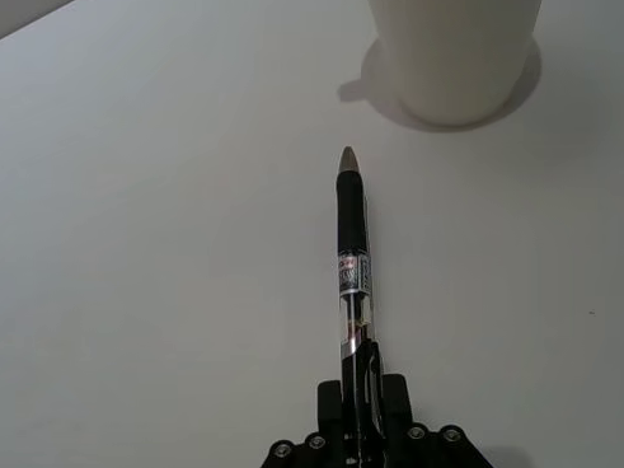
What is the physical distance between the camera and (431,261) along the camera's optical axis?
209 millimetres

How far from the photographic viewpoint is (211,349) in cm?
21.3

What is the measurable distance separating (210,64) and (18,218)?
0.131 meters

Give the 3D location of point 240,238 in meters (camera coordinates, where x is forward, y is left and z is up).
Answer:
(0.234, 0.033, -0.002)

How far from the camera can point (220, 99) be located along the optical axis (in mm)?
277

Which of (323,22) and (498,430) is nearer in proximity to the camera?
(498,430)

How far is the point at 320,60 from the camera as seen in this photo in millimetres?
276

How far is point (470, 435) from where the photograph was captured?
0.581 ft

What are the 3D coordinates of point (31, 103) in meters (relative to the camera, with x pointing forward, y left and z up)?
(0.307, 0.168, 0.078)

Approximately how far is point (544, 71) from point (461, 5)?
9.0 cm

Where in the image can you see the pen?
(353, 275)

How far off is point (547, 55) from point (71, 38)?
0.960 ft

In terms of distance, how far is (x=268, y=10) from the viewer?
30.4 cm

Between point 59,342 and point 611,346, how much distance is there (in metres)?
0.229

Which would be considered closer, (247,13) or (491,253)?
(491,253)

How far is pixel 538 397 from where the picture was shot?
17.9 cm

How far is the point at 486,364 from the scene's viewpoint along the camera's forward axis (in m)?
0.187
